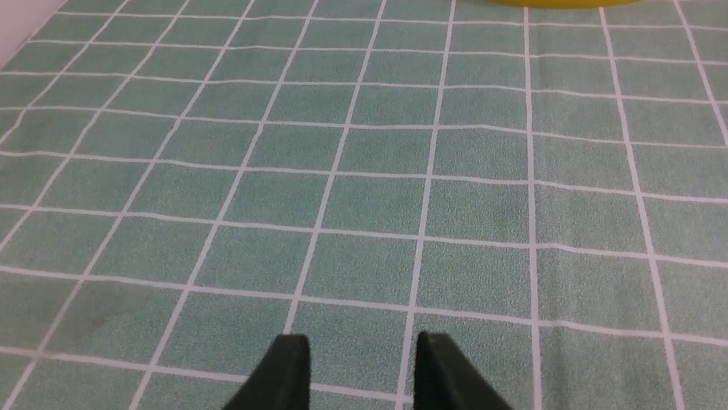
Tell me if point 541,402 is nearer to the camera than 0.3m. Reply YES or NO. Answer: YES
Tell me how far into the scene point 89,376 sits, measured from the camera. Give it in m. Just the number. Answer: 0.233
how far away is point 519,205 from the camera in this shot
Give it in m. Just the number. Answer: 0.289
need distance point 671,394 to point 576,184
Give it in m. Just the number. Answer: 0.106
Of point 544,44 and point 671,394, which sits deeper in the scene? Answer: point 544,44
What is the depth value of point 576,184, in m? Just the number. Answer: 0.297
